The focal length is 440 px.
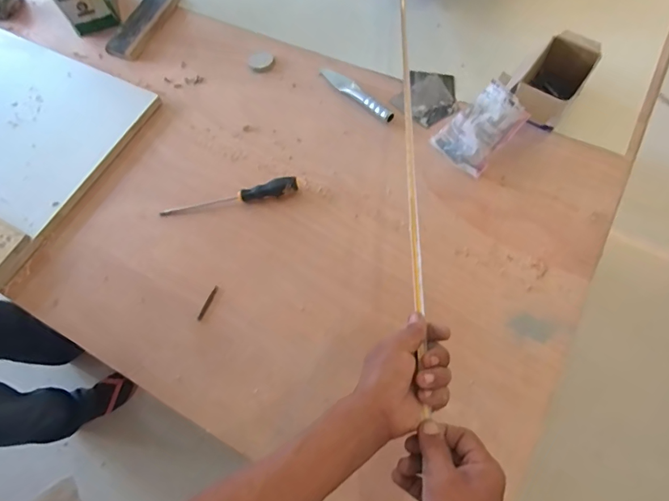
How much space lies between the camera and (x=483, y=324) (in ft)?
2.158

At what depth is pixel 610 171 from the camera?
742 millimetres

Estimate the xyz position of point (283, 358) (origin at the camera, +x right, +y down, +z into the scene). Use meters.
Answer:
(-0.078, 0.164, 0.669)

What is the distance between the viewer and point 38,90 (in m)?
0.905

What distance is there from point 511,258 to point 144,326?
58.3cm

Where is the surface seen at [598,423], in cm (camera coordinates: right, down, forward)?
(96.0, 62.9, 160.4)

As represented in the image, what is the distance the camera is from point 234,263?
2.400 ft

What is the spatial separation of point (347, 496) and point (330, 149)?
559mm

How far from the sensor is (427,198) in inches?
29.04

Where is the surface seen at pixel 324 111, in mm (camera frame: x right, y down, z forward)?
(-19, -272, 849)

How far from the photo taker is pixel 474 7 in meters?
0.910

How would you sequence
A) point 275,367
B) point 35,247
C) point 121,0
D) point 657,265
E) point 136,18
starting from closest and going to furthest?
point 275,367, point 35,247, point 136,18, point 121,0, point 657,265

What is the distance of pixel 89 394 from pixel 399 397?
4.234ft

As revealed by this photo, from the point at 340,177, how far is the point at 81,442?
1.222 m

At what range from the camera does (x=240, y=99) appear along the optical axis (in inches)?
34.54

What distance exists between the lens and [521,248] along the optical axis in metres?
0.699

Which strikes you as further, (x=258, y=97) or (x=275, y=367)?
(x=258, y=97)

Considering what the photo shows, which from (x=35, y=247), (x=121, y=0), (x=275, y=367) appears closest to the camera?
(x=275, y=367)

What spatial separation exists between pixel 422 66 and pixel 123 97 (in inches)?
23.85

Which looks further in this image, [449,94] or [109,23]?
[109,23]

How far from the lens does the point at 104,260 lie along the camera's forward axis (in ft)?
2.433

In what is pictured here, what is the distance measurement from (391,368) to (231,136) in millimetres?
587

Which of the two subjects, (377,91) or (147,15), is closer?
(377,91)
